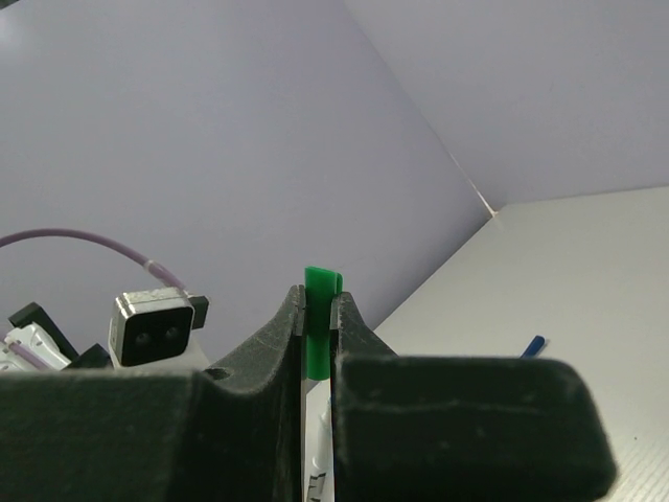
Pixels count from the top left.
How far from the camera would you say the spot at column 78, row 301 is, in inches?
~28.1 inches.
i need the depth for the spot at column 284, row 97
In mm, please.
~822 millimeters.
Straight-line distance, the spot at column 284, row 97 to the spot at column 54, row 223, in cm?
~47.5 centimeters.
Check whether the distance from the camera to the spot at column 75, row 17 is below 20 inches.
No.
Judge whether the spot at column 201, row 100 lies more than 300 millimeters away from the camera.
Yes.
